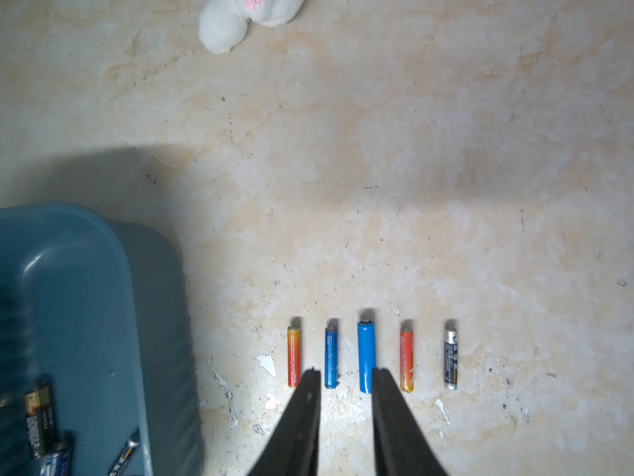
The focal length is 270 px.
Looking through the camera, pixel <107, 298> is about 236 millimetres away.
Looking through the camera, pixel <246, 313> is about 226 millimetres away.
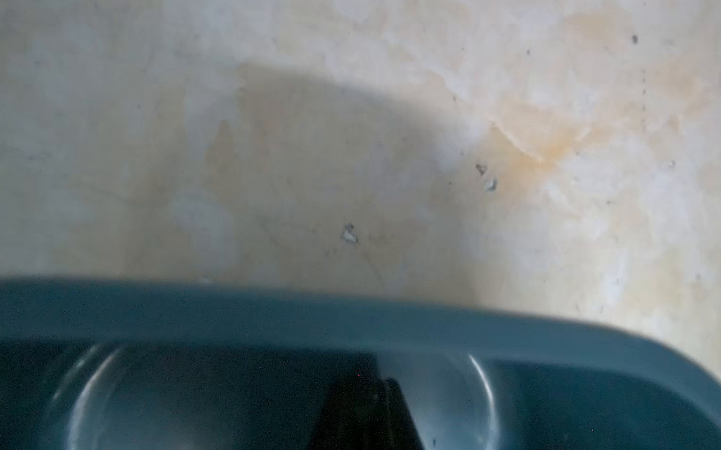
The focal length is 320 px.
Looking through the camera, pixel <120, 423> is about 88 millimetres away.
Looking through the camera, pixel <484, 405> is about 107 millimetres away.
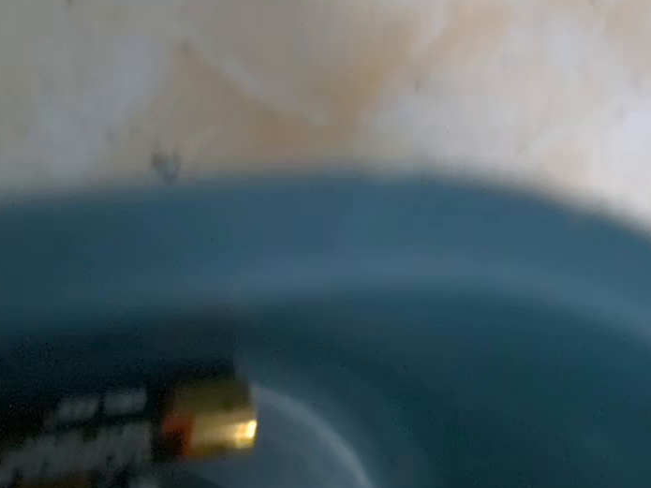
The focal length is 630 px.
Looking through the camera, pixel <201, 463> is about 87 millimetres away.
Looking through the camera, pixel <64, 50> is about 91 millimetres away.
